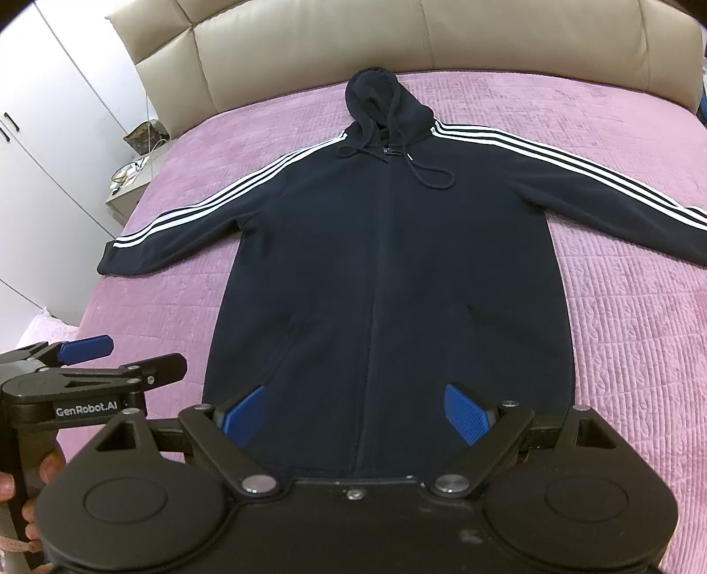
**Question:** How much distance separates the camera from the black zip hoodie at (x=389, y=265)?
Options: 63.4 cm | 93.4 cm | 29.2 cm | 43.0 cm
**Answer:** 43.0 cm

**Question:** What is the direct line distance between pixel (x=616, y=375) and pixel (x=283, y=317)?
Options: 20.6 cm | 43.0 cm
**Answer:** 43.0 cm

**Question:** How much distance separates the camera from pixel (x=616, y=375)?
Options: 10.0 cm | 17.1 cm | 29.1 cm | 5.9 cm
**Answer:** 29.1 cm

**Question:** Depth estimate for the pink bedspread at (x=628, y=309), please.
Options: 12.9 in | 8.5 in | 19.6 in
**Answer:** 12.9 in

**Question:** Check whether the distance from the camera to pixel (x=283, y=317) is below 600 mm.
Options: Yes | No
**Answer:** Yes

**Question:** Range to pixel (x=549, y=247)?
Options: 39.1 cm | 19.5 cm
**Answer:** 39.1 cm

